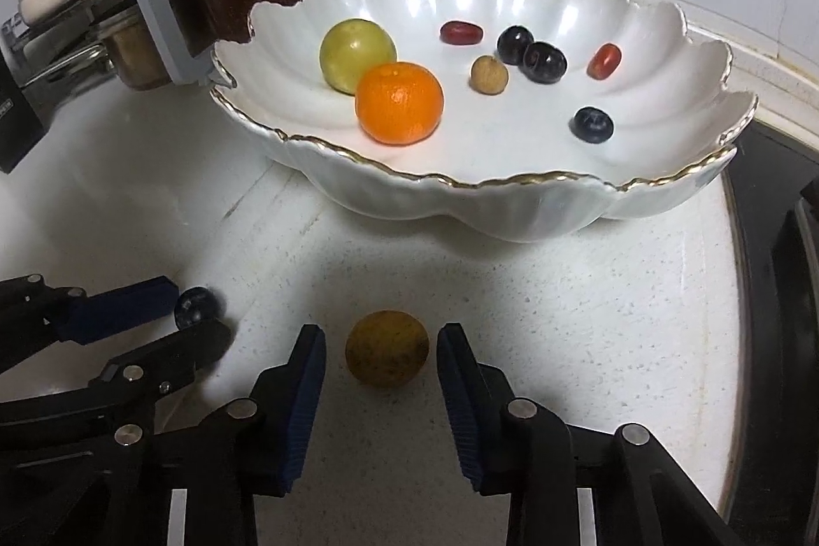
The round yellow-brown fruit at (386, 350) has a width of 1.1in.
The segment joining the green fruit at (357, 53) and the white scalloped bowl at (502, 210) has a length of 6.0in.
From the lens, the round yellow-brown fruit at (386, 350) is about 4.6in away.
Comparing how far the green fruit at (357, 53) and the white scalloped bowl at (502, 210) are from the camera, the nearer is the white scalloped bowl.
